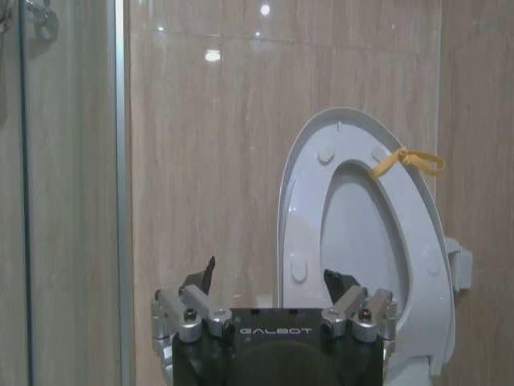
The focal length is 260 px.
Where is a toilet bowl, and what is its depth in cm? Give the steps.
Pixel: (348, 223)
Endpoints: (278, 246), (445, 246)
Apparent span = 445 - 278 = 167 px
Actual span ≈ 37.3 cm
Depth = focal length * actual span / apparent span = 260 * 37.3 / 167 = 58.1 cm
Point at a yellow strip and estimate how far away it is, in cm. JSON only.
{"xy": [420, 160], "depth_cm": 60.9}
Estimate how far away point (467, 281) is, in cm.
84.6
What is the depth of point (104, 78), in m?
0.697
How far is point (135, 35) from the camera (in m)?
0.824
